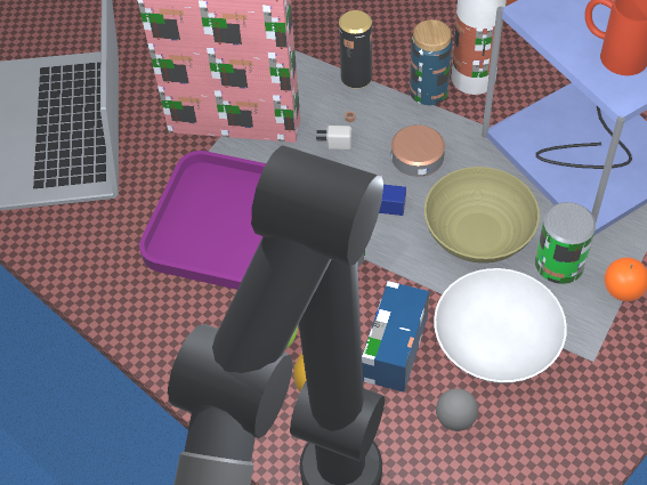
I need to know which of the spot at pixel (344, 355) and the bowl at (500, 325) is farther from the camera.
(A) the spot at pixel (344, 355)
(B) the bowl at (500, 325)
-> (B)
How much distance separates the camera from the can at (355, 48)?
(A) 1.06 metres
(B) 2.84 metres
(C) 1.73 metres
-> (C)
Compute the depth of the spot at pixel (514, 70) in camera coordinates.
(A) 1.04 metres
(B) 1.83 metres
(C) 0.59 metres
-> (B)
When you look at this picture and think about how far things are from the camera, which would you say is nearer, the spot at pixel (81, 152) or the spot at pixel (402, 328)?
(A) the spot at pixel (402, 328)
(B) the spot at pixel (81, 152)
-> (A)
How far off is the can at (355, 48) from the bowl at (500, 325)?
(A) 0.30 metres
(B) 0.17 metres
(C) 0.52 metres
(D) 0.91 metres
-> (C)
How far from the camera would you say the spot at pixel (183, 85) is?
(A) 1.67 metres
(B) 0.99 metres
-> (A)
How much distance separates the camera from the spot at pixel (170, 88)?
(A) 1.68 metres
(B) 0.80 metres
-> (A)
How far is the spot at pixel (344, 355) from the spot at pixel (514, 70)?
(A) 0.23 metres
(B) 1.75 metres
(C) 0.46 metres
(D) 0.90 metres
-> (D)
